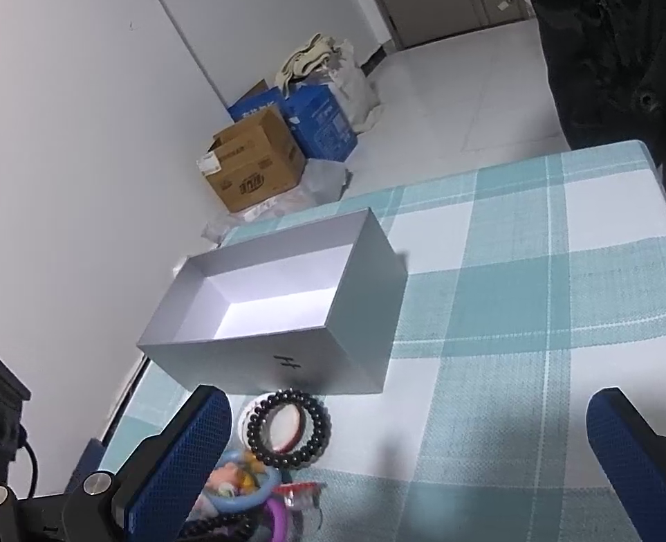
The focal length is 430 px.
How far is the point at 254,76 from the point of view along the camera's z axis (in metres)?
1.537

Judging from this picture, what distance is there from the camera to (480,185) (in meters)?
0.330

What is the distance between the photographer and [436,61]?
193.7cm

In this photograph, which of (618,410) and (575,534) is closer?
(618,410)

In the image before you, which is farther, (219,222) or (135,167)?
(219,222)

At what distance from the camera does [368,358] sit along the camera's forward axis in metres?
0.233

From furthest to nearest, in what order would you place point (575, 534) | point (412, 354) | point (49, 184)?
1. point (49, 184)
2. point (412, 354)
3. point (575, 534)

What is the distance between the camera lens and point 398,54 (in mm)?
2358

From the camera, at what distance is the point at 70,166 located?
97.9 centimetres

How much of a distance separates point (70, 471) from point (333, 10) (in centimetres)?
229.1

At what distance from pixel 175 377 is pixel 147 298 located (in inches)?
37.59

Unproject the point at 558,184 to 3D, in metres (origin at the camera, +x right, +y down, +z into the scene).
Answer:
(0.165, -0.065, 0.281)

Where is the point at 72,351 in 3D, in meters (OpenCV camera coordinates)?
(-0.705, 0.209, 0.974)

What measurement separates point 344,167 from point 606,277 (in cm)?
120.5

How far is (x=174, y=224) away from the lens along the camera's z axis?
125.6 cm

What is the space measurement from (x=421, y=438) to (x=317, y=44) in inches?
58.78

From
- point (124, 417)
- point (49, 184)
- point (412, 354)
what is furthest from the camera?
point (49, 184)

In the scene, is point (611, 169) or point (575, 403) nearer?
point (575, 403)

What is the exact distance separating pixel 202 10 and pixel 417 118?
0.926m

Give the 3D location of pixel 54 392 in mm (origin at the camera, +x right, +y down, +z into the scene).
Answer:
(-746, 309, 913)

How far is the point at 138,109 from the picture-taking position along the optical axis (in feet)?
3.738

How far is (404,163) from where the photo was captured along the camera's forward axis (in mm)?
1310

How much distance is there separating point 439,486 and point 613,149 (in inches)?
10.93
